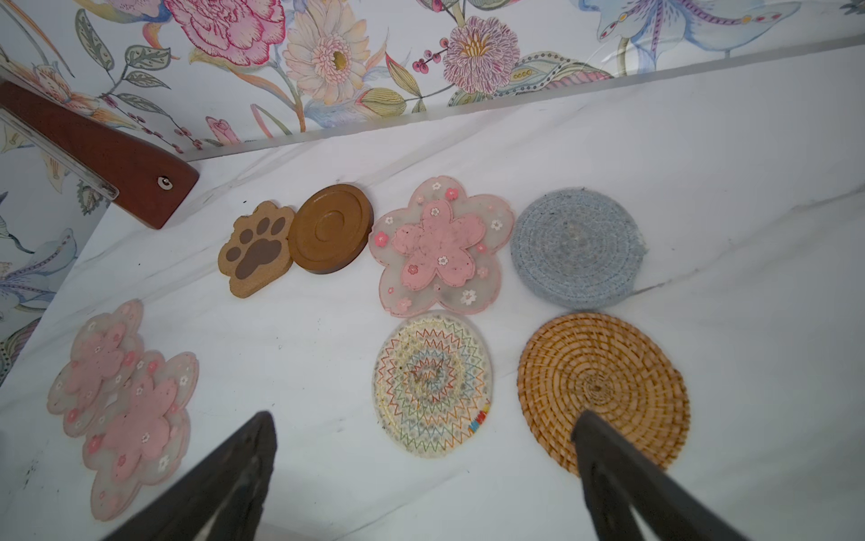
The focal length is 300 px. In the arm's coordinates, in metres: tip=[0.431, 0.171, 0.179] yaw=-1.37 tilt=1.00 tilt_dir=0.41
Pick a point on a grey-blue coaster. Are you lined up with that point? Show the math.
Grey-blue coaster: pixel (578, 249)
Going straight down, the gripper lands at: (484, 429)
Error right in the picture: about 0.095 m
Error up in the picture: about 0.127 m
Picture right, in the arm's axes = (cos(yaw), sin(yaw)) = (cos(-1.37), sin(-1.37)) = (0.199, -0.980)
Picture up, in the arm's axes = (-sin(yaw), cos(yaw)) = (0.980, 0.199)
Move = error right * picture right + error up * picture up = 0.095 * (0.199, -0.980) + 0.127 * (0.980, 0.199) = (0.143, -0.068) m
Target = tip + move = (0.431, 0.171) + (0.143, -0.068) = (0.574, 0.103) m
Length of the move = sqrt(0.143^2 + (-0.068)^2) = 0.158 m
Lined up (within 0.02 m)? 0.158 >= 0.02, so no
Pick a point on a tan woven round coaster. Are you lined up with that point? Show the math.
Tan woven round coaster: pixel (593, 365)
Going straight down, the gripper lands at: (484, 429)
Error right in the picture: about 0.084 m
Error up in the picture: about 0.038 m
Picture right, in the arm's axes = (cos(yaw), sin(yaw)) = (cos(-1.37), sin(-1.37)) = (0.199, -0.980)
Picture up, in the arm's axes = (-sin(yaw), cos(yaw)) = (0.980, 0.199)
Move = error right * picture right + error up * picture up = 0.084 * (0.199, -0.980) + 0.038 * (0.980, 0.199) = (0.054, -0.075) m
Target = tip + move = (0.431, 0.171) + (0.054, -0.075) = (0.485, 0.096) m
Length of the move = sqrt(0.054^2 + (-0.075)^2) = 0.092 m
Lined up (within 0.02 m)? 0.092 >= 0.02, so no
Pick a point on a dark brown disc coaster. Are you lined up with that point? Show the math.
Dark brown disc coaster: pixel (331, 226)
Going straight down, the gripper lands at: (484, 429)
Error right in the picture: about -0.157 m
Error up in the picture: about 0.200 m
Picture right, in the arm's axes = (cos(yaw), sin(yaw)) = (cos(-1.37), sin(-1.37)) = (0.199, -0.980)
Picture up, in the arm's axes = (-sin(yaw), cos(yaw)) = (0.980, 0.199)
Move = error right * picture right + error up * picture up = -0.157 * (0.199, -0.980) + 0.200 * (0.980, 0.199) = (0.165, 0.194) m
Target = tip + move = (0.431, 0.171) + (0.165, 0.194) = (0.596, 0.365) m
Length of the move = sqrt(0.165^2 + 0.194^2) = 0.255 m
Lined up (within 0.02 m)? 0.255 >= 0.02, so no
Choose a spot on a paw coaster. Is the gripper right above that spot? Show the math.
Paw coaster: pixel (253, 256)
Going straight down, the gripper lands at: (484, 429)
Error right in the picture: about -0.268 m
Error up in the picture: about 0.182 m
Picture right, in the arm's axes = (cos(yaw), sin(yaw)) = (cos(-1.37), sin(-1.37)) = (0.199, -0.980)
Picture up, in the arm's axes = (-sin(yaw), cos(yaw)) = (0.980, 0.199)
Move = error right * picture right + error up * picture up = -0.268 * (0.199, -0.980) + 0.182 * (0.980, 0.199) = (0.125, 0.299) m
Target = tip + move = (0.431, 0.171) + (0.125, 0.299) = (0.556, 0.470) m
Length of the move = sqrt(0.125^2 + 0.299^2) = 0.324 m
Lined up (within 0.02 m)? 0.324 >= 0.02, so no
